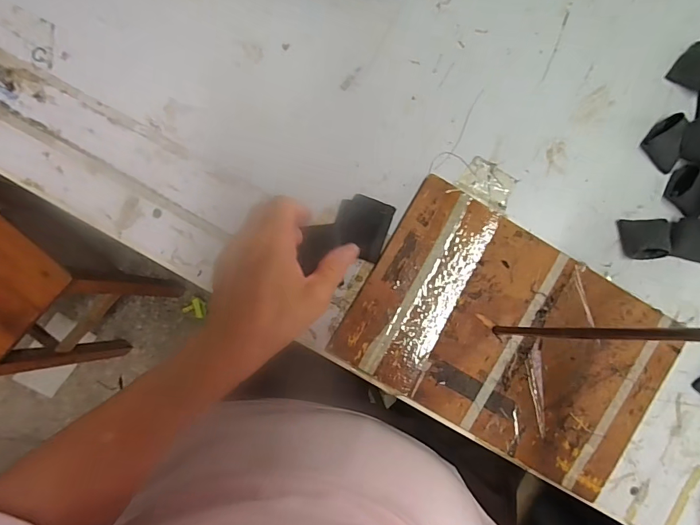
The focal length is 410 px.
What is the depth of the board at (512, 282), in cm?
36.3
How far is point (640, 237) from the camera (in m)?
0.356
